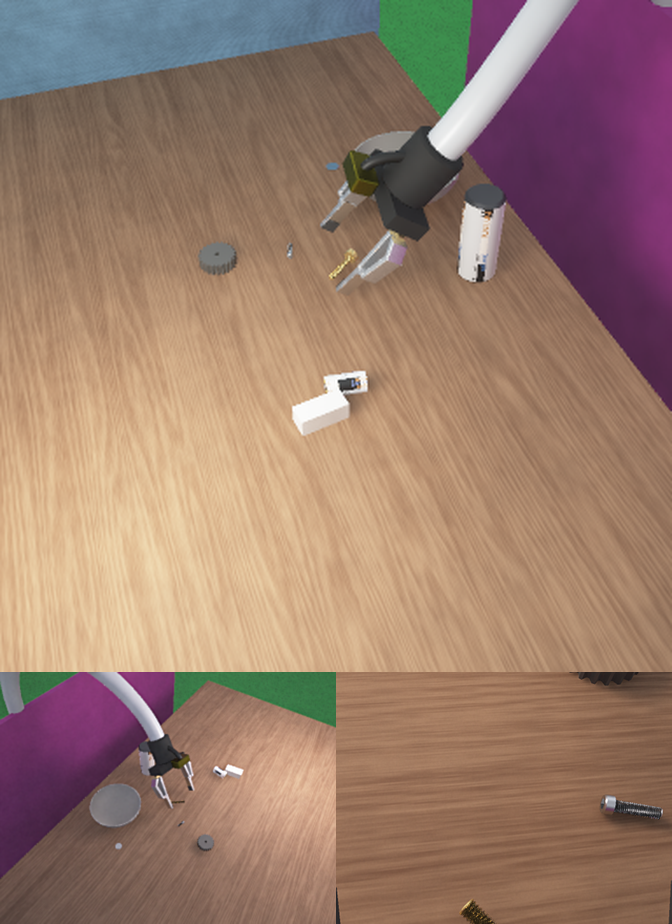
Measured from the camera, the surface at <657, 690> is 9.3 inches away.
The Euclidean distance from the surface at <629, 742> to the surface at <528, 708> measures 2.2 inches.
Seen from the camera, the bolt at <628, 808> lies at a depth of 7.6 inches.
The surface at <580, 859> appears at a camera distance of 7.3 inches.
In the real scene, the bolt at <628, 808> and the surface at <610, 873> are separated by 1.2 inches, point to point.
